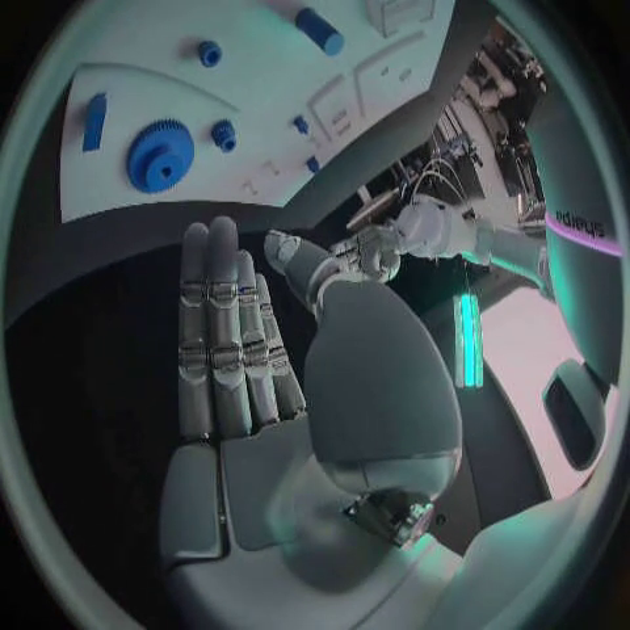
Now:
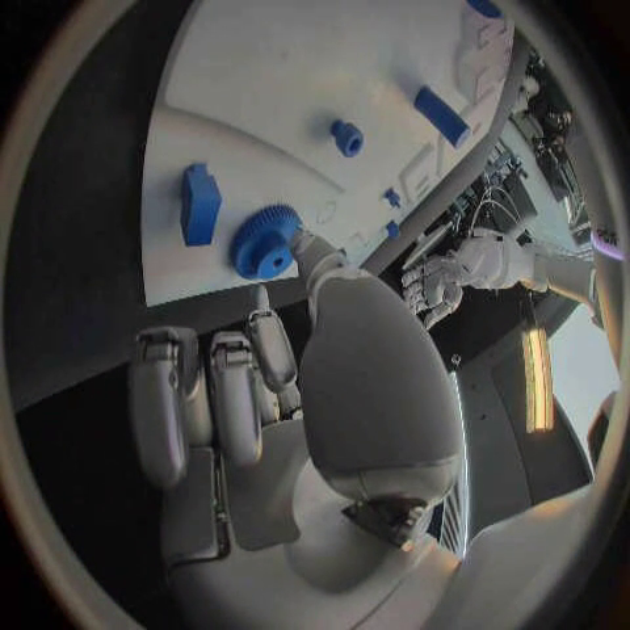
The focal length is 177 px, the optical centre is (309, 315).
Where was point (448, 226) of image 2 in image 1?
[394, 191]
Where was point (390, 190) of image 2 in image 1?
[299, 118]
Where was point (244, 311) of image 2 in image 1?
[154, 236]
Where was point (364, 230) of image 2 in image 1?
[276, 159]
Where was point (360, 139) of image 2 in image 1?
[217, 52]
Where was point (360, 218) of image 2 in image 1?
[267, 143]
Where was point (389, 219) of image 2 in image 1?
[308, 154]
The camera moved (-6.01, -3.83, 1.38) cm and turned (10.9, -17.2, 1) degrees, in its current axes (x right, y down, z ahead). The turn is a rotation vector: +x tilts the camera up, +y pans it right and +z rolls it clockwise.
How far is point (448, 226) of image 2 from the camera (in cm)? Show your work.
Match in image 1: (394, 191)
Lens distortion: too large to triangulate
Estimated depth ≈ 115.9 cm
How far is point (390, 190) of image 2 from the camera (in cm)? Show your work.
Match in image 1: (299, 118)
Lens distortion: too large to triangulate
Estimated depth ≈ 18.3 cm
